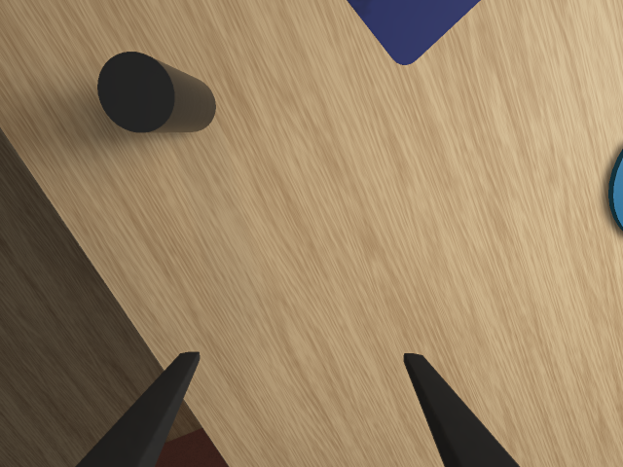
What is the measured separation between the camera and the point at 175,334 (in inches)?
10.26

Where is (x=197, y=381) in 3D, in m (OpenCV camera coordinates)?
(-0.086, 0.111, 0.272)

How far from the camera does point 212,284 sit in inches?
9.86

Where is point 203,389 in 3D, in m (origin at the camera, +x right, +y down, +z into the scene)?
(-0.081, 0.118, 0.274)

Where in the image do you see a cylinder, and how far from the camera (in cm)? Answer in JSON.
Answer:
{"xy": [153, 95], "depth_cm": 15.0}

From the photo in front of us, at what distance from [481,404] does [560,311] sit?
0.092 metres

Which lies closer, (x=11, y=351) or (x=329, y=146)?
(x=329, y=146)

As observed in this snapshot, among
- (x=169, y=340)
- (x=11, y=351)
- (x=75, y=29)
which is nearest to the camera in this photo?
(x=75, y=29)

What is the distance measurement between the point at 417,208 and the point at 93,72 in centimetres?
21.3

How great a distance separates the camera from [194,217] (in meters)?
0.237

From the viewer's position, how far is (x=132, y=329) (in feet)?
4.217

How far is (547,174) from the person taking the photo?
0.232m

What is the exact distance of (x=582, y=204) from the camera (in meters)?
0.238

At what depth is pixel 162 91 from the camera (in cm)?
15.0

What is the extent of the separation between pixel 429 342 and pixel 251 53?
228mm

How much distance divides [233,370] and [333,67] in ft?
0.717

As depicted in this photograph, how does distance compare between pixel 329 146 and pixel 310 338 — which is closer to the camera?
pixel 329 146

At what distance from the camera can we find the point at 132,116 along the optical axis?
0.153m
